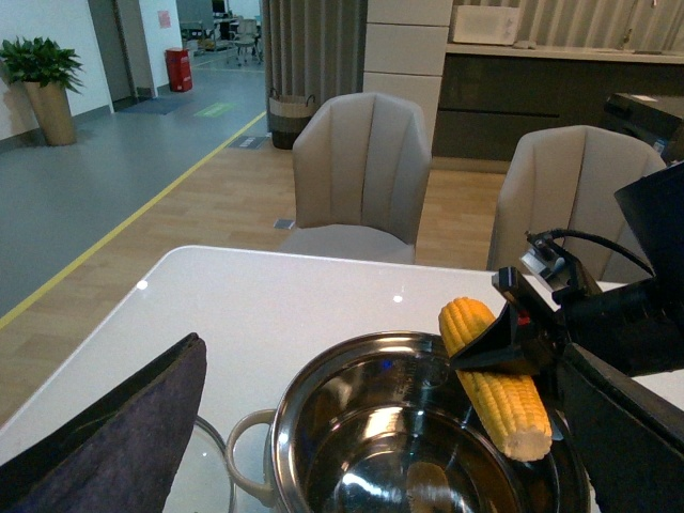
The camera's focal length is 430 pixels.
[request] Depth of the spot at pixel (573, 260) from the viewer? In cm, please. A rough figure will do. Don't use digits.
[reply] twenty-nine centimetres
[request] Which one is deeper in the image, the spot at pixel (497, 239) or the spot at pixel (361, 270)?
[reply] the spot at pixel (497, 239)
[request] Which sits further from the lens, the spot at pixel (608, 164) or the spot at pixel (578, 263)?
[reply] the spot at pixel (608, 164)
[request] In this picture, how far from the camera is the spot at pixel (355, 211)? In cm, please. A rough figure will do. Don't use digits.
[reply] one hundred sixty centimetres
